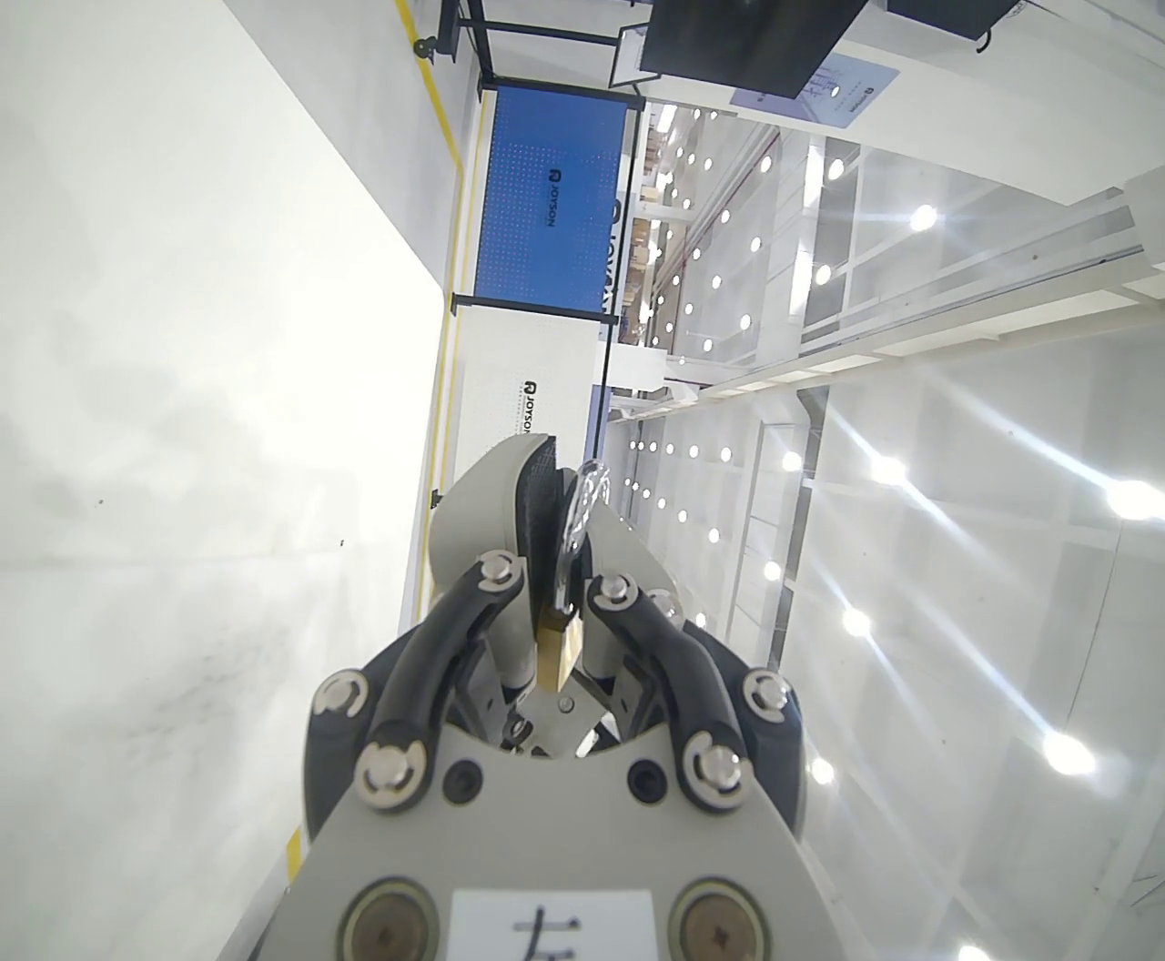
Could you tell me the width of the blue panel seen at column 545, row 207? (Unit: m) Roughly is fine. about 0.9 meters
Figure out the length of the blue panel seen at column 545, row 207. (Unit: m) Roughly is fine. about 1.4 meters
